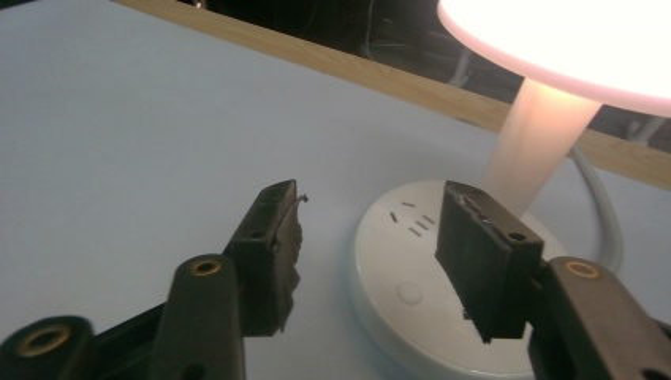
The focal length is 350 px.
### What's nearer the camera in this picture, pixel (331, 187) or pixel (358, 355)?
pixel (358, 355)

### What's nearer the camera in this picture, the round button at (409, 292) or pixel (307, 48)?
round button at (409, 292)

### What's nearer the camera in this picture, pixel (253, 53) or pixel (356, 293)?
pixel (356, 293)

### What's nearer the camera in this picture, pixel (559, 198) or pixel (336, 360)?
pixel (336, 360)

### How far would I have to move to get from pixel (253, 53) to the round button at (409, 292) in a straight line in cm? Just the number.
31.6

